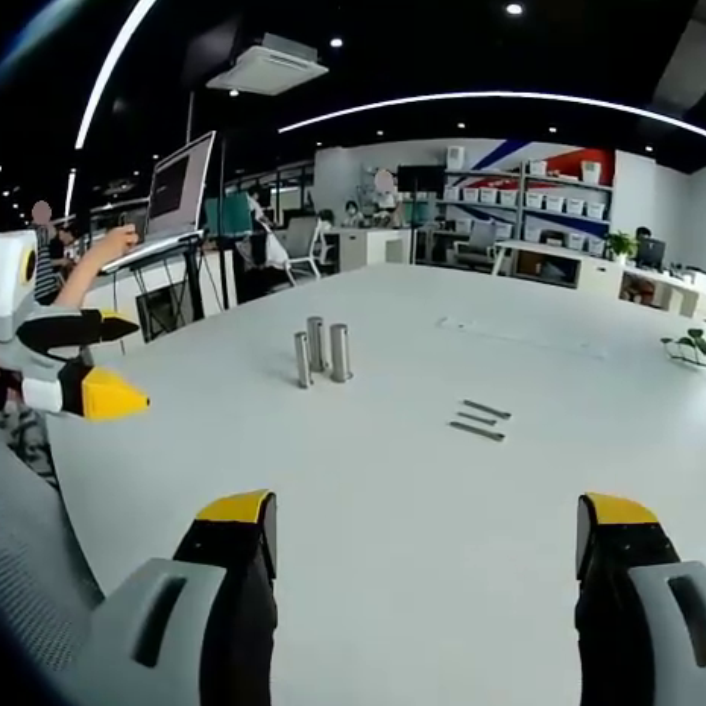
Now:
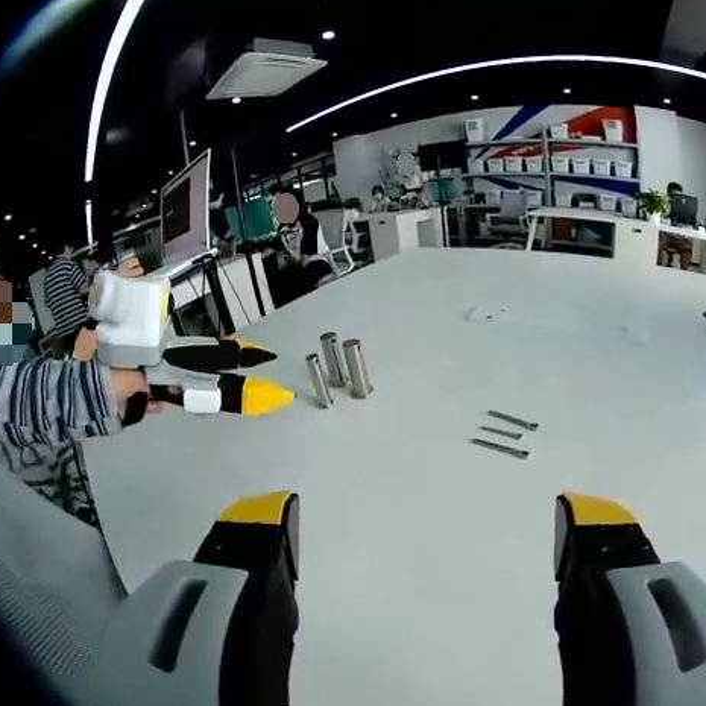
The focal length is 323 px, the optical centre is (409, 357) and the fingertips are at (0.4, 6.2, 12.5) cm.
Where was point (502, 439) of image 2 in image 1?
[478, 424]
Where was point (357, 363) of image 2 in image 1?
[341, 347]
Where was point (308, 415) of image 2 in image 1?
[288, 394]
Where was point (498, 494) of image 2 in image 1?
[477, 470]
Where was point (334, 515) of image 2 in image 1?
[316, 486]
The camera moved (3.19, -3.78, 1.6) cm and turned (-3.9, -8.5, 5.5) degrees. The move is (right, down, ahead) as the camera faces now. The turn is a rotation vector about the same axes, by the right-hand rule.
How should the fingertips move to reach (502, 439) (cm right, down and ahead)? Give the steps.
Match in image 1: (478, 424)
Lens distortion: small
Without the rotation = (478, 424) rotated by (3.9, 8.5, -5.5) degrees = (534, 394)
Parallax in y = 394 − 439 = -45 px
Pixels from centre = 394 − 357 = 37 px
Depth = (focal length × move down − pixels from centre × move ahead) ÷ parallax = (323 × (-3.78) − 37 × 1.6) ÷ (-45) = (-1220.94 − 59.2) ÷ (-45) = -1280.14 ÷ (-45) = 28.4 cm
Right of the camera ≈ 8.6 cm
Down from the camera ≈ 7.6 cm
Offset = (right, down, depth) − fingertips = (8.6, 7.6, 28.4) − (0.4, 6.2, 12.5) = (8.2, 1.4, 15.9) cm
Between the fingers? no
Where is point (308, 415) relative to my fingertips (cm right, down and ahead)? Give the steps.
Match in image 1: (288, 394)
Lens distortion: small
Without the rotation = (288, 394) rotated by (3.9, 8.5, -5.5) degrees = (343, 379)
Parallax in y = 379 − 415 = -36 px
Pixels from centre = 379 − 357 = 22 px
Depth = (focal length × move down − pixels from centre × move ahead) ÷ parallax = (323 × (-3.78) − 22 × 1.6) ÷ (-36) = (-1220.94 − 35.2) ÷ (-36) = -1256.14 ÷ (-36) = 34.9 cm
Right of the camera ≈ -11.4 cm
Down from the camera ≈ 6.5 cm
Offset = (right, down, depth) − fingertips = (-11.4, 6.5, 34.9) − (0.4, 6.2, 12.5) = (-11.8, 0.3, 22.4) cm
Between the fingers? no
